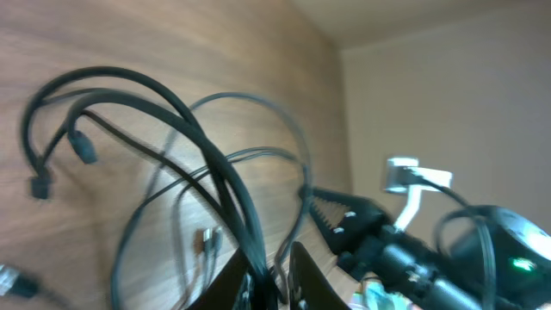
Along the gripper's pointing direction, would the small plug at <81, 143> lie beyond a 8 inches advance?
Answer: no
hmm, the small plug at <81, 143>... left of my hand or right?
Answer: left
